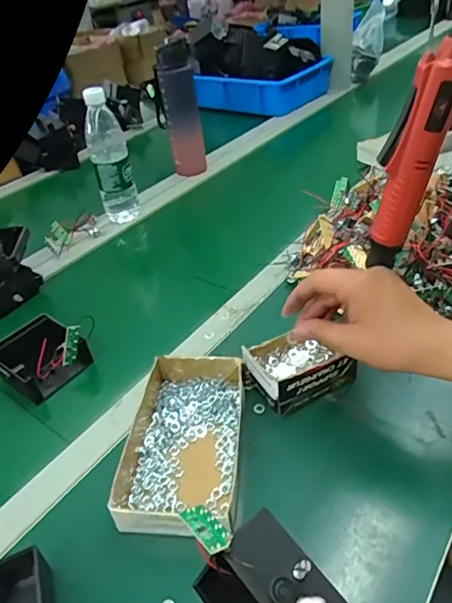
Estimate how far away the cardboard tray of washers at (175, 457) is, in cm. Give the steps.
Edge pixels: (173, 356), (173, 535)
Physical span: about 17.4 cm
Span in the image = 535 - 356 = 179 px
Focal length: about 470 px
Depth = focal length * physical span / span in the image = 470 * 17.4 / 179 = 45.7 cm
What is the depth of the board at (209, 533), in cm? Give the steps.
Edge pixels: (190, 507), (226, 550)
Physical span: about 3.3 cm
Span in the image = sqrt((226 - 190)^2 + (550 - 507)^2) = 56 px
Depth = focal length * physical span / span in the image = 470 * 3.3 / 56 = 27.7 cm
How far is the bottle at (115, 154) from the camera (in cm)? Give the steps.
Edge pixels: (90, 86), (127, 223)
Physical span: about 24.7 cm
Span in the image = sqrt((127 - 90)^2 + (223 - 86)^2) = 142 px
Depth = focal length * physical span / span in the image = 470 * 24.7 / 142 = 81.8 cm
